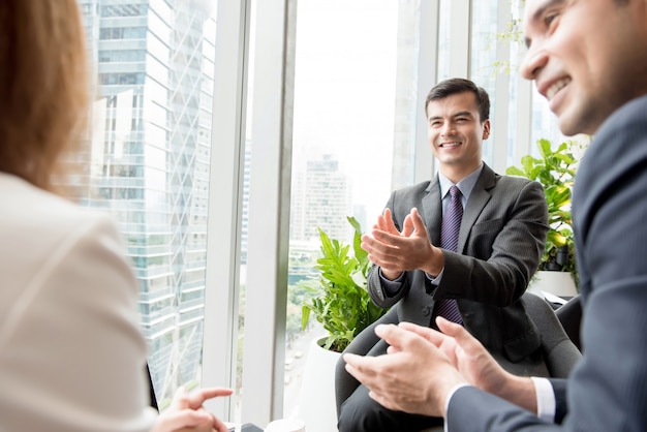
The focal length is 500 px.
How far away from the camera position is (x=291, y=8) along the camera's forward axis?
6.64 ft

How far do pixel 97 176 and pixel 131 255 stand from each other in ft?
0.93

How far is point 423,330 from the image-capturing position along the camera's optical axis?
121 cm

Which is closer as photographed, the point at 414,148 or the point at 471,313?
the point at 471,313

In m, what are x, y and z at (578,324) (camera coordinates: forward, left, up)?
(2.10, -1.07, -0.45)

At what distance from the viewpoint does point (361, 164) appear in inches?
113

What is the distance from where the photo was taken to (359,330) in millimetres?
2252

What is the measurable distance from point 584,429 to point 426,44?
312 centimetres

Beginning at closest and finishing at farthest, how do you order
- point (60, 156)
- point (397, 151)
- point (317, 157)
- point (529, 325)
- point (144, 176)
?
1. point (60, 156)
2. point (144, 176)
3. point (529, 325)
4. point (317, 157)
5. point (397, 151)

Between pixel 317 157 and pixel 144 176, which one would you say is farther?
pixel 317 157

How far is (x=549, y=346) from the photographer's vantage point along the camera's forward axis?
187cm

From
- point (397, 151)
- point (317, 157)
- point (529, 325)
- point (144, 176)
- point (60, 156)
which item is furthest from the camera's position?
point (397, 151)

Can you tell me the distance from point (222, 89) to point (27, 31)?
4.93 feet

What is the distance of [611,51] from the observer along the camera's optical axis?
2.60 feet

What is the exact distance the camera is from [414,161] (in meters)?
3.37

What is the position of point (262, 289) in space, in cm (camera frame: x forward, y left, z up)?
(201, 25, -30)

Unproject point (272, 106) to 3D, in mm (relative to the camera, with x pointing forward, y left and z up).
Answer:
(1970, 202, 431)

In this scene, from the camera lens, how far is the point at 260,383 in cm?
202

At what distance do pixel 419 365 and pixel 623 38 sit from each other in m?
0.68

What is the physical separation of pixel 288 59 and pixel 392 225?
2.59 ft

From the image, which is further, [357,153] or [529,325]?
[357,153]

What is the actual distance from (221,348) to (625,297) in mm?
1694

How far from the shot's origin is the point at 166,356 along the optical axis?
5.76 feet
